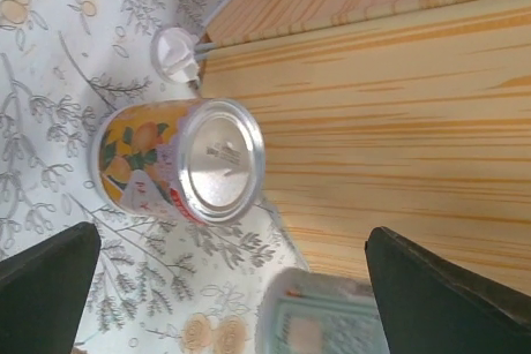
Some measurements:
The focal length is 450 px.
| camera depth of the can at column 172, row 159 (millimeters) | 206 |
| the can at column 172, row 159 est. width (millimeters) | 59 |
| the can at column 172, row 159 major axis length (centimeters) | 9.5 |
